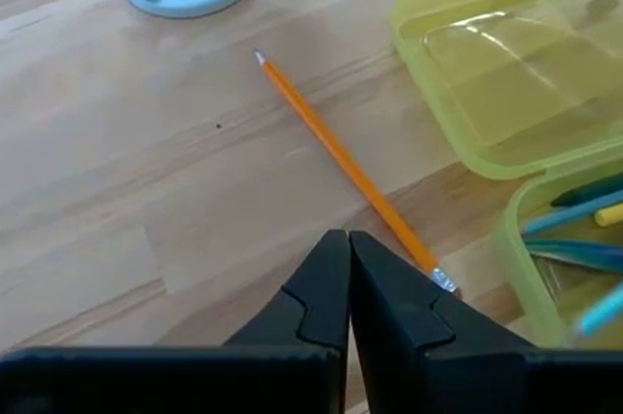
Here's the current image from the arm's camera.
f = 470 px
Is the orange pencil at pixel (347, 166) less than 40 centimeters from where the fingers end? Yes
